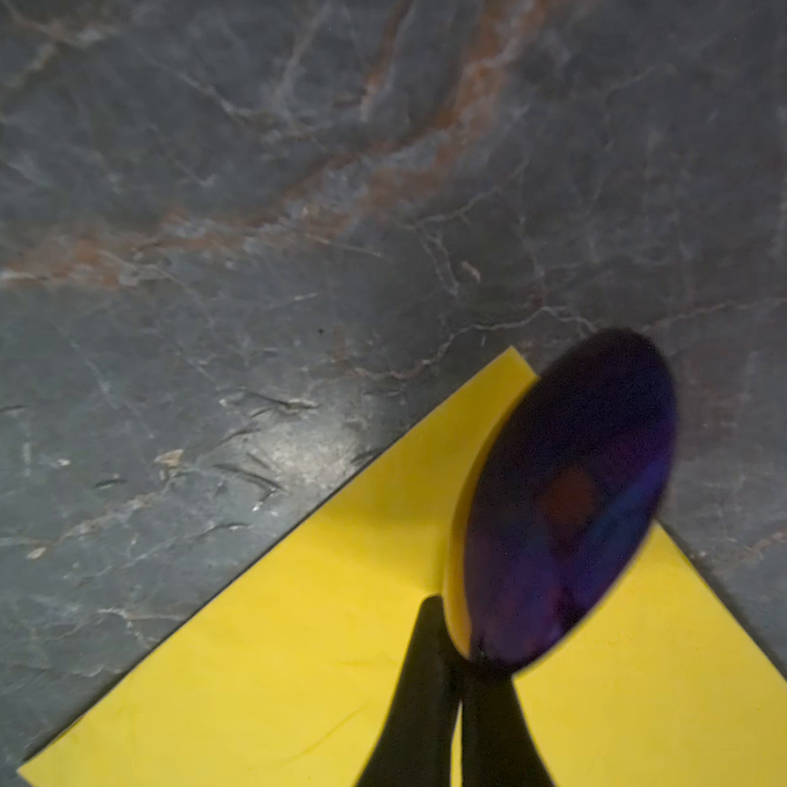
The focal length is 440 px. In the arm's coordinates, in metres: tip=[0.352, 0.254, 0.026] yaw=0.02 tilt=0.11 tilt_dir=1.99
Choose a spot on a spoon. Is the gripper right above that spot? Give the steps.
Spoon: at (492, 624)
Spot straight below the gripper: (454, 583)
Error right in the image ≈ 0.008 m
Error up in the image ≈ 0.012 m (measured parallel to the ground, though from here the point appears below the landing spot)
Image right, in the arm's axes = (cos(yaw), sin(yaw)) = (cos(0.02), sin(0.02)) = (1.000, 0.020)
Image up, in the arm's axes = (-sin(yaw), cos(yaw)) = (-0.020, 1.000)
Move = error right · image right + error up · image up = 0.008 · (1.000, 0.020) + 0.012 · (-0.020, 1.000) = (0.008, 0.012) m
Goal = tip + move = (0.352, 0.254) + (0.008, 0.012) = (0.360, 0.266) m
Length of the move = √(0.008² + 0.012²) = 0.014 m
Lined up (within 0.02 m)? 0.014 < 0.02, so yes
